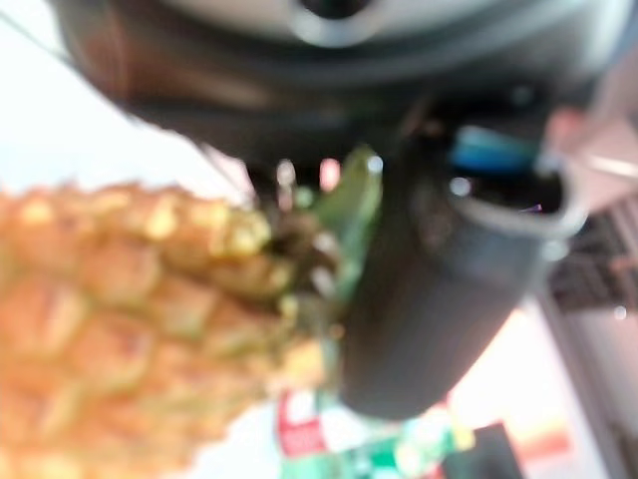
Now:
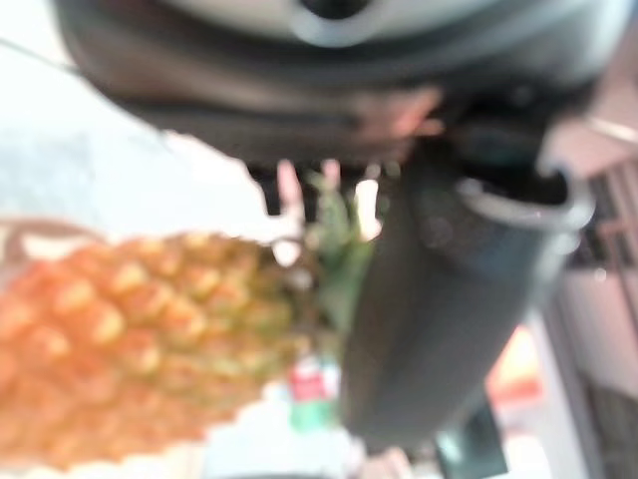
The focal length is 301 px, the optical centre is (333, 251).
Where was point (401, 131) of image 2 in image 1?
moved
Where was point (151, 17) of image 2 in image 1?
on the gripper
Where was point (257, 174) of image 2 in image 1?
on the gripper
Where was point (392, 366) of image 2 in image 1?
on the gripper
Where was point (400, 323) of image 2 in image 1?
on the gripper
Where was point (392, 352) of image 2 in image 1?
on the gripper
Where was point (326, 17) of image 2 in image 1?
on the gripper
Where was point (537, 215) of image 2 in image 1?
on the gripper
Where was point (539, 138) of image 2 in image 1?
on the gripper
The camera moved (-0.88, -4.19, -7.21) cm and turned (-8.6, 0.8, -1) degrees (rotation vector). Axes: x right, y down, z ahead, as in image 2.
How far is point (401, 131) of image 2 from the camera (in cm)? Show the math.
In image 1: it moved, so can't triangulate
Depth ≈ 5.4 cm
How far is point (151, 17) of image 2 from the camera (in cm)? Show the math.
In image 1: it moves with the camera, so can't triangulate
Depth ≈ 4.4 cm
